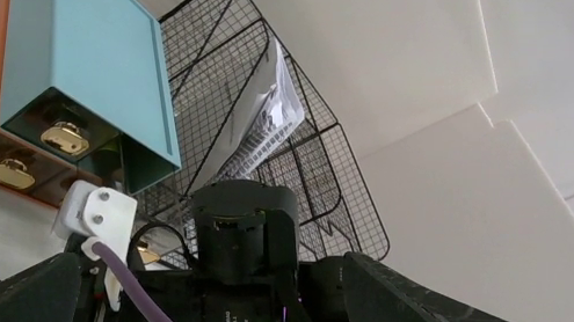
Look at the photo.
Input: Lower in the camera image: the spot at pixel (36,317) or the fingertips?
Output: the spot at pixel (36,317)
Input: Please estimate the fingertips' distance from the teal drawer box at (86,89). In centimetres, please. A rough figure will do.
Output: 29
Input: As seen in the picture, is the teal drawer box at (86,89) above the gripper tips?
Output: yes
